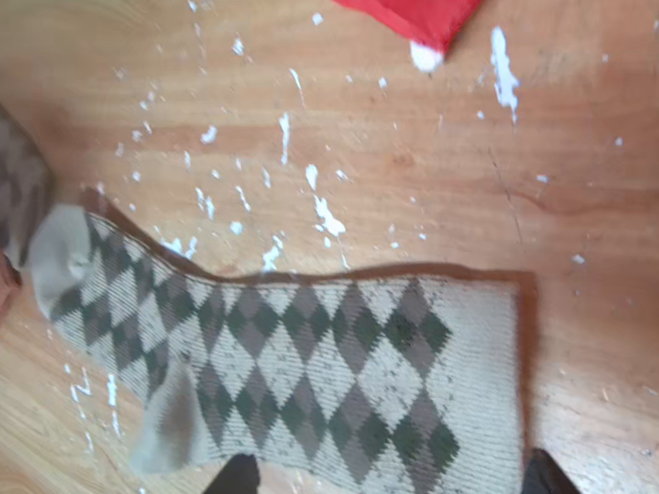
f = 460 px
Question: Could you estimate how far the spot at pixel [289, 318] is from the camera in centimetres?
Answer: roughly 21.4 cm

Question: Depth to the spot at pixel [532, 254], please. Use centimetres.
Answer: roughly 15.0 cm

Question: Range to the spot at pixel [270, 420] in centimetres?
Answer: roughly 22.0 cm

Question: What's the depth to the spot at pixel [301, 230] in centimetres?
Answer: roughly 21.2 cm

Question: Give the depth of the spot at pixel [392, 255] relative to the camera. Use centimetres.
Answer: roughly 18.3 cm

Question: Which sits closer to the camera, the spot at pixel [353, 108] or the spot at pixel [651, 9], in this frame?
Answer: the spot at pixel [651, 9]

